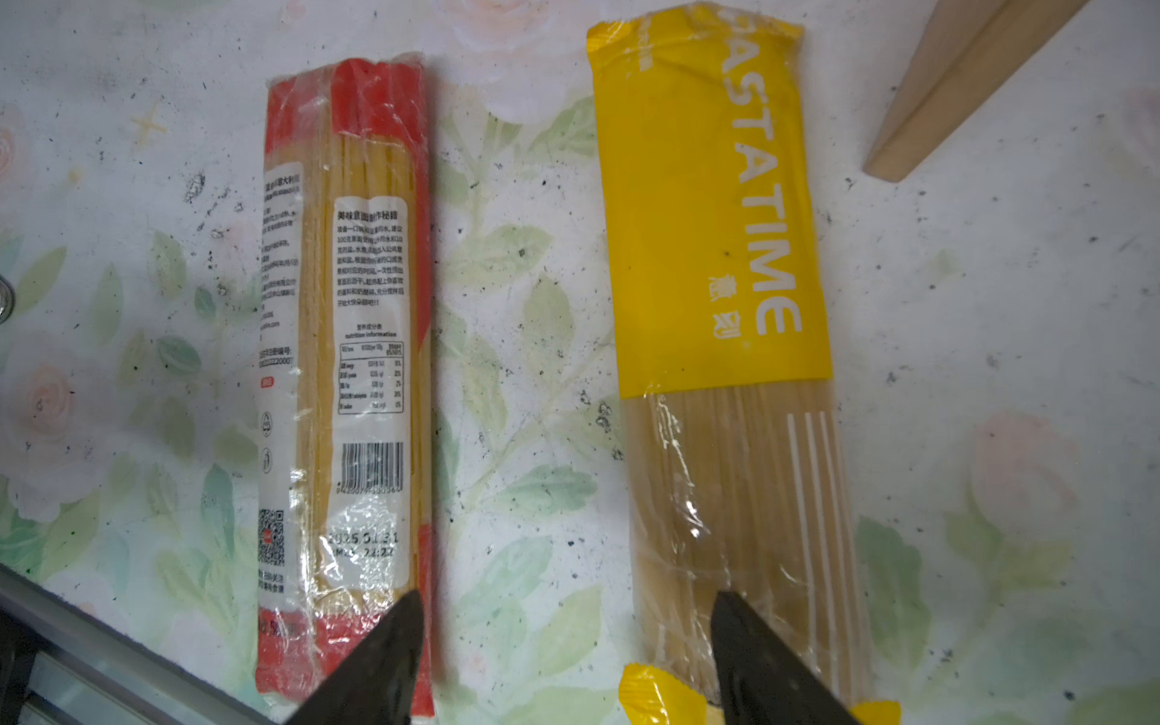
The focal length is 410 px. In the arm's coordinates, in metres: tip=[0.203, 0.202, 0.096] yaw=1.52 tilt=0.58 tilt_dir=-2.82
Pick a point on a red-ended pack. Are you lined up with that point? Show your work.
Red-ended pack: at (351, 376)
Spot straight below the gripper: (610, 519)
Error right in the picture ≈ -0.111 m
Error up in the picture ≈ 0.059 m
Picture right, in the arm's axes = (cos(yaw), sin(yaw)) = (cos(1.52), sin(1.52)) = (0.051, 0.999)
Picture up, in the arm's axes = (-sin(yaw), cos(yaw)) = (-0.999, 0.051)
Move = error right × picture right + error up × picture up = -0.111 × (0.051, 0.999) + 0.059 × (-0.999, 0.051) = (-0.065, -0.108) m
Target = tip + move = (0.203, 0.202) + (-0.065, -0.108) = (0.138, 0.094) m
Length of the move = √((-0.065)² + (-0.108)²) = 0.126 m
Lined up (within 0.02 m)? 0.126 ≥ 0.02, so no
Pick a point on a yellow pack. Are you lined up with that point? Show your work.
Yellow pack: at (708, 219)
Spot straight below the gripper: (610, 519)
Error right in the picture ≈ 0.040 m
Error up in the picture ≈ 0.111 m
Picture right, in the arm's axes = (cos(yaw), sin(yaw)) = (cos(1.52), sin(1.52)) = (0.051, 0.999)
Picture up, in the arm's axes = (-sin(yaw), cos(yaw)) = (-0.999, 0.051)
Move = error right × picture right + error up × picture up = 0.040 × (0.051, 0.999) + 0.111 × (-0.999, 0.051) = (-0.109, 0.046) m
Target = tip + move = (0.203, 0.202) + (-0.109, 0.046) = (0.094, 0.248) m
Length of the move = √((-0.109)² + 0.046²) = 0.118 m
Lined up (within 0.02 m)? 0.118 ≥ 0.02, so no
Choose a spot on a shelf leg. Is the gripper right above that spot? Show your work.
Shelf leg: at (940, 95)
Spot straight below the gripper: (610, 519)
Error right in the picture ≈ 0.109 m
Error up in the picture ≈ 0.137 m
Picture right, in the arm's axes = (cos(yaw), sin(yaw)) = (cos(1.52), sin(1.52)) = (0.051, 0.999)
Picture up, in the arm's axes = (-sin(yaw), cos(yaw)) = (-0.999, 0.051)
Move = error right × picture right + error up × picture up = 0.109 × (0.051, 0.999) + 0.137 × (-0.999, 0.051) = (-0.131, 0.116) m
Target = tip + move = (0.203, 0.202) + (-0.131, 0.116) = (0.072, 0.318) m
Length of the move = √((-0.131)² + 0.116²) = 0.175 m
Lined up (within 0.02 m)? 0.175 ≥ 0.02, so no
